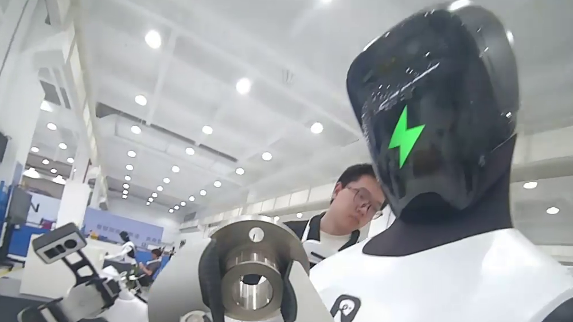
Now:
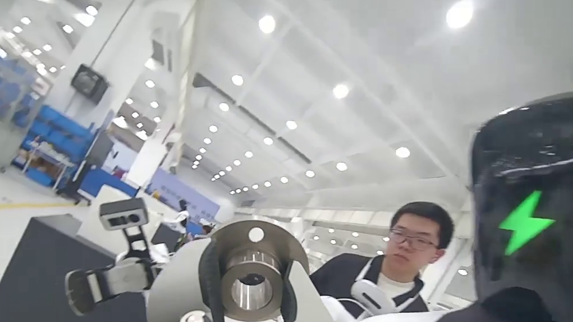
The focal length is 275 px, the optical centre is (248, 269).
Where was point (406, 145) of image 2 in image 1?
[317, 120]
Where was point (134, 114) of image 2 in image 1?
[44, 161]
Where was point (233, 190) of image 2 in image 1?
[171, 208]
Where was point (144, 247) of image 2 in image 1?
[91, 272]
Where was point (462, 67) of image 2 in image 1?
[343, 36]
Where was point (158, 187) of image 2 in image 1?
[93, 227]
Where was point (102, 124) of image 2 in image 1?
[13, 180]
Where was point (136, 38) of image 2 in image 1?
[24, 84]
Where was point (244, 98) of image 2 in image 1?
[153, 116]
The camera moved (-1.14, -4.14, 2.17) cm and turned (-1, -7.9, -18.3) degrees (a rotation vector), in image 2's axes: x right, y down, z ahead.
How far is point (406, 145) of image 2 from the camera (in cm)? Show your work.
Same point in image 1: (317, 120)
Lens distortion: small
Without the rotation = (317, 120) rotated by (1, 7.9, 18.3) degrees = (407, 142)
Disparity in y = 142 - 145 = -3 px, too small to triangulate
Depth ≈ 471.9 cm
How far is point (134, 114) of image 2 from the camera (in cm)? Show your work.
Same point in image 1: (44, 161)
Lens distortion: too large to triangulate
Depth ≈ 638.1 cm
